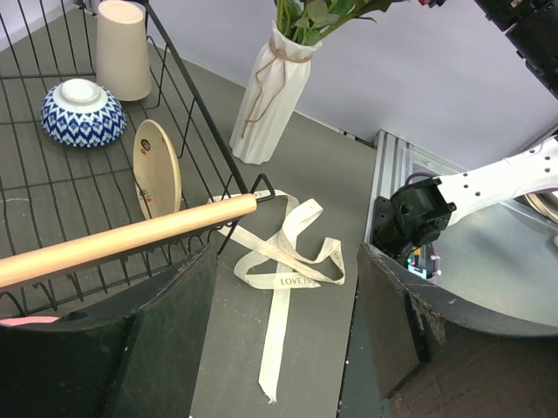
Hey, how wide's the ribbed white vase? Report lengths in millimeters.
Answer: 76 millimetres.
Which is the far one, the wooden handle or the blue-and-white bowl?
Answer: The blue-and-white bowl.
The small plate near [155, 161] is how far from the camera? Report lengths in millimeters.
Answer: 465 millimetres.
